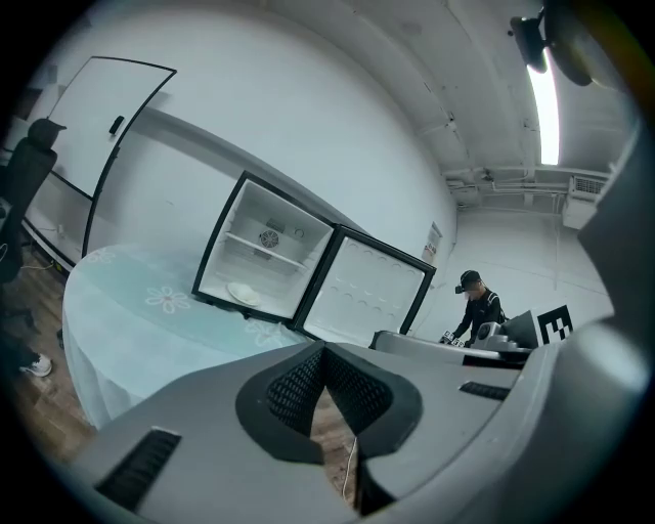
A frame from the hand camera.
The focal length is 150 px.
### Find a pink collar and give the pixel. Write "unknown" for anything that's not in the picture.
unknown

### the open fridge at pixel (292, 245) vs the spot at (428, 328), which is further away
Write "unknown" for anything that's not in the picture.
the spot at (428, 328)

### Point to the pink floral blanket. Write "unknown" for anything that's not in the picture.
unknown

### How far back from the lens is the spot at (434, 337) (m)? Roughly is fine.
about 1.88 metres

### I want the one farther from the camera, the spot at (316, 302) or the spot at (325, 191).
the spot at (325, 191)

